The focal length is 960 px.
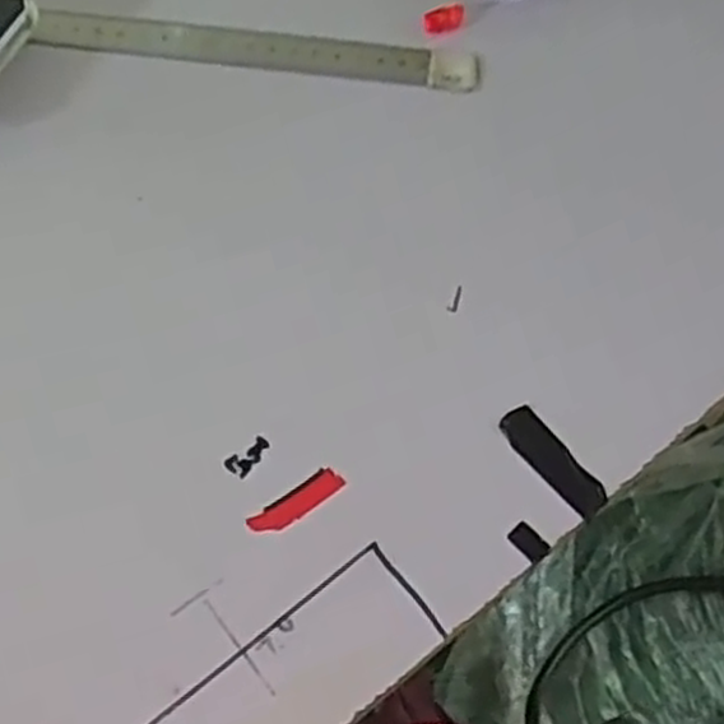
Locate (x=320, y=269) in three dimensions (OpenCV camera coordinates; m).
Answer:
(-0.017, -0.038, 0.413)

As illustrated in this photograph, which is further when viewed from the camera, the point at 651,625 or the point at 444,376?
the point at 651,625

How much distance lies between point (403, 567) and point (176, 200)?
189 mm

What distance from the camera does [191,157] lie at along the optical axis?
1.436 feet

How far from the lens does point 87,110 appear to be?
44.4 centimetres

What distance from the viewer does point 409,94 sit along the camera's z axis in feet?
1.45

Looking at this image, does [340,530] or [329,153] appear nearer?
[340,530]

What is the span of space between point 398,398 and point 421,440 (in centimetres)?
2.4

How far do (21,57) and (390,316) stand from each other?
0.667 feet

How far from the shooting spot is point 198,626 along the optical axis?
0.34 metres

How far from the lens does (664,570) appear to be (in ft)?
3.42

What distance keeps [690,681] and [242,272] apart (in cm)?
79.4

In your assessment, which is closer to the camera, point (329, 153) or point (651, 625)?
point (329, 153)

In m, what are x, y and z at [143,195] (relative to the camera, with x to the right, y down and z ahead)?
(-0.093, -0.070, 0.427)

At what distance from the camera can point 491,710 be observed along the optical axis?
0.97 meters

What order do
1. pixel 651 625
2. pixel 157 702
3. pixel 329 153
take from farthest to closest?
pixel 651 625 > pixel 329 153 > pixel 157 702

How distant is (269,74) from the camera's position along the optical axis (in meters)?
0.46

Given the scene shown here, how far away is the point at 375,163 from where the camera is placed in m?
0.43

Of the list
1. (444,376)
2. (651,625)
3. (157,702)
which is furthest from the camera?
(651,625)

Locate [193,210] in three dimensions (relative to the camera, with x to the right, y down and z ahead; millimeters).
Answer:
(-72, -63, 425)

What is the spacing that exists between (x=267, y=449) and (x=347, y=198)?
0.392 feet

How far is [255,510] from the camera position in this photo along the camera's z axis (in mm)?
361
